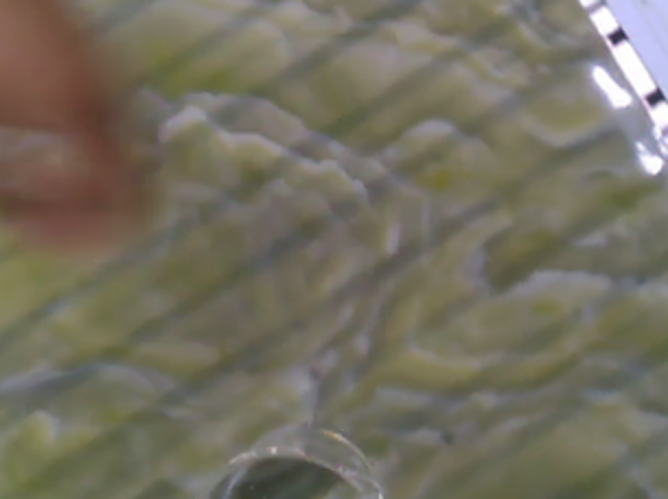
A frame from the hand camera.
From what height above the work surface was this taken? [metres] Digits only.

0.547

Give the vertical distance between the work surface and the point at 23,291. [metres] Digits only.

0.000

